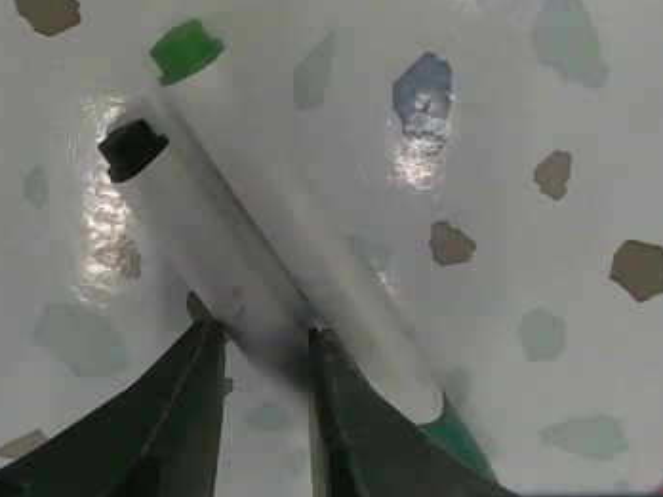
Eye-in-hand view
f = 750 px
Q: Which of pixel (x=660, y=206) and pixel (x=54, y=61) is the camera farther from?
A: pixel (x=660, y=206)
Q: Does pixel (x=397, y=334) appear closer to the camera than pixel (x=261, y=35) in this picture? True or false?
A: False
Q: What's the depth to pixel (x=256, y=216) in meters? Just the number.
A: 0.14
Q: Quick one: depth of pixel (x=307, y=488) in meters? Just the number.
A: 0.18
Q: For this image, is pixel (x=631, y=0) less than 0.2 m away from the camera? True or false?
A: True
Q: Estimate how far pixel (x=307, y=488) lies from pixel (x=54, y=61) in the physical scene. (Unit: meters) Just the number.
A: 0.11
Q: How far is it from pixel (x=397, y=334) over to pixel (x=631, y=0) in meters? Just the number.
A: 0.08
